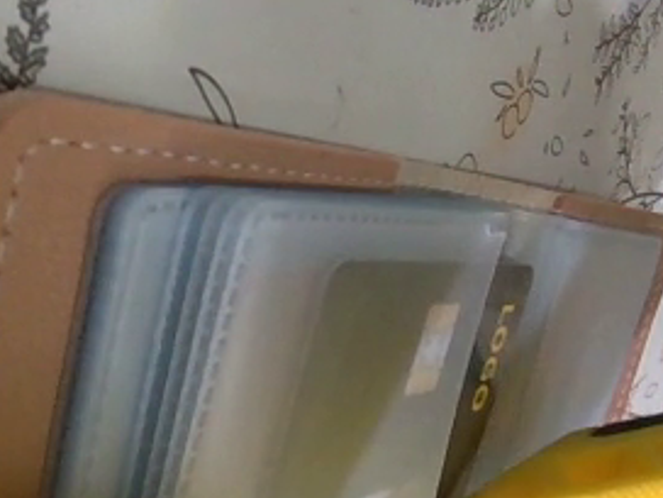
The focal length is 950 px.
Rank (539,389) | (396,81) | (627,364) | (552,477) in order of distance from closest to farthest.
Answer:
(396,81)
(552,477)
(539,389)
(627,364)

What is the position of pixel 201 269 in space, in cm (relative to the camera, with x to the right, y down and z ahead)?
(-1.1, 0.2, 7.7)

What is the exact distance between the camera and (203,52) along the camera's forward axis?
0.084m

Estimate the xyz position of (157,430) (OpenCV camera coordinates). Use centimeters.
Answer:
(-1.5, 1.5, 7.8)

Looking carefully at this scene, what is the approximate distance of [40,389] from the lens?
7.1 cm

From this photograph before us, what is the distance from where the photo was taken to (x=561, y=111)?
15.6cm

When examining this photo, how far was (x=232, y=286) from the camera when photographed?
7.8 cm

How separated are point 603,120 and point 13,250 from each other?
12.9 cm

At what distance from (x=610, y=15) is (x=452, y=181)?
0.050 meters

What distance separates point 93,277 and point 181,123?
1.4 centimetres

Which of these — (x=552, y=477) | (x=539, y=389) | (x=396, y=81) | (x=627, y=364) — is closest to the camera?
(x=396, y=81)

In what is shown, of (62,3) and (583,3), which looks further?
(583,3)

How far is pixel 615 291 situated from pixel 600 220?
0.019 metres

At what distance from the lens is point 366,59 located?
0.348ft

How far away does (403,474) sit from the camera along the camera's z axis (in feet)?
0.393

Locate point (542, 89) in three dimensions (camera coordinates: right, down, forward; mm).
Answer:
(31, -23, 147)

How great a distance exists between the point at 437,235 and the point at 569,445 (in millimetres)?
53

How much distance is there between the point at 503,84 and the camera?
0.446 feet

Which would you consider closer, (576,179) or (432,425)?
(432,425)

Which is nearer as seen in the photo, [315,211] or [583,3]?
[315,211]

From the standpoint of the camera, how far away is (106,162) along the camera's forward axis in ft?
0.233

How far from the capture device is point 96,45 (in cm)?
7.4

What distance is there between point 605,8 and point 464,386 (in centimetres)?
6.8
